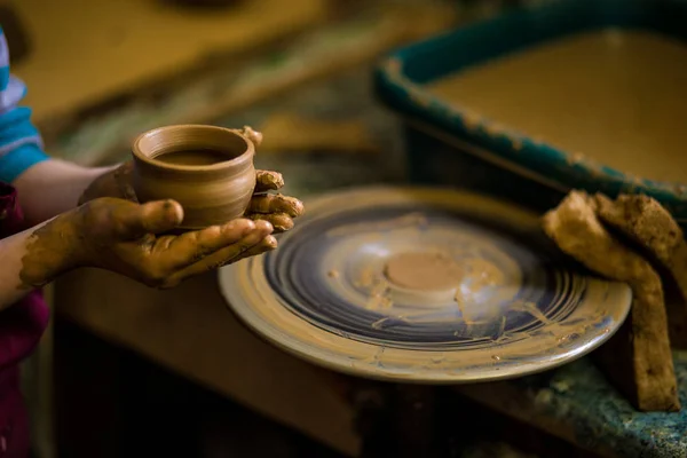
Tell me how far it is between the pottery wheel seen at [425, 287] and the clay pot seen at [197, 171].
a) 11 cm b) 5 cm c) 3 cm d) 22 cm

d)

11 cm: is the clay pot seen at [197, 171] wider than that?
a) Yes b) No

b)

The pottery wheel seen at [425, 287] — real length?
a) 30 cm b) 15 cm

a)

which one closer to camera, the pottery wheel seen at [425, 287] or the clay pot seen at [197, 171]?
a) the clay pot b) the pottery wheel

a)

